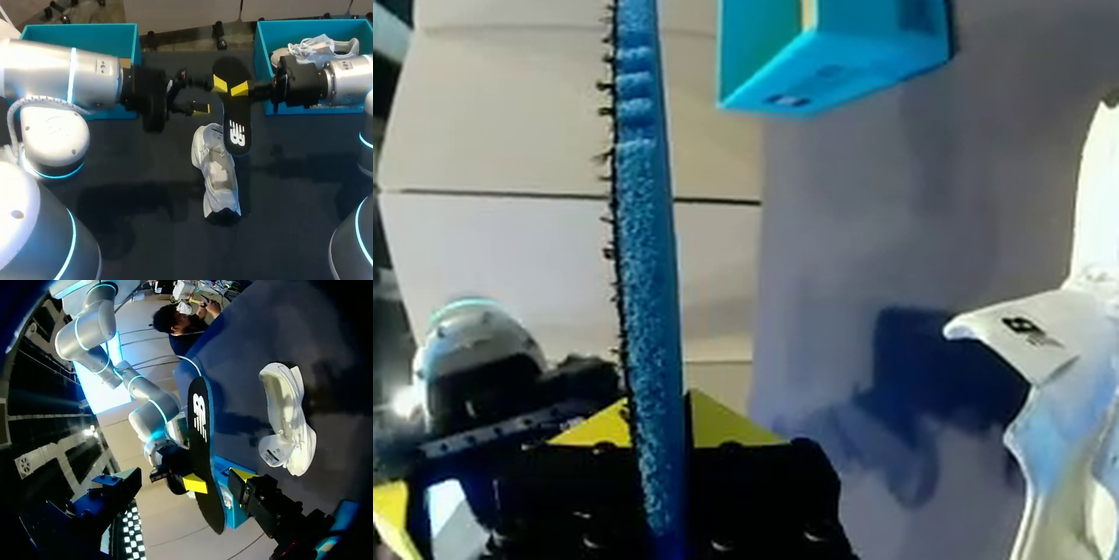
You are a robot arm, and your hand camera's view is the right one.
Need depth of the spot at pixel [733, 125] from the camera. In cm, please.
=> Depth: 174.6 cm.
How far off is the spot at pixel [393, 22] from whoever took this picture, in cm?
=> I'd estimate 433.7 cm.
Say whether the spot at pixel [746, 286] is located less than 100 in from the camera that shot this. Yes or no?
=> yes
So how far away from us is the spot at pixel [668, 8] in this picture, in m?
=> Roughly 1.686 m.
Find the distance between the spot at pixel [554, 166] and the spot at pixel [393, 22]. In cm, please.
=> Looks like 516.7 cm.
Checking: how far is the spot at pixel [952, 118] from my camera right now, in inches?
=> About 16.6 in.
